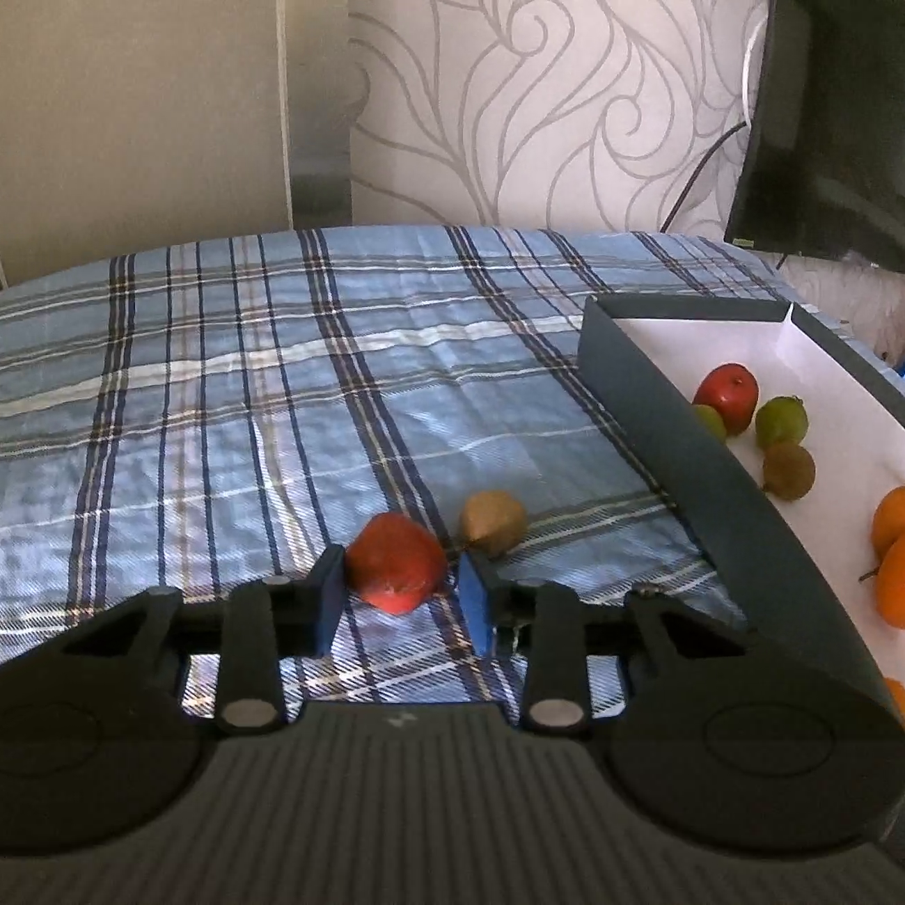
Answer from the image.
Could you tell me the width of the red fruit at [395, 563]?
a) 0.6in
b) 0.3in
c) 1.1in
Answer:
c
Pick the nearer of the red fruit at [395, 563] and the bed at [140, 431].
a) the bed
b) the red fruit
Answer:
b
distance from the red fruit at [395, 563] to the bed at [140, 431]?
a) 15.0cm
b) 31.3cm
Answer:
a
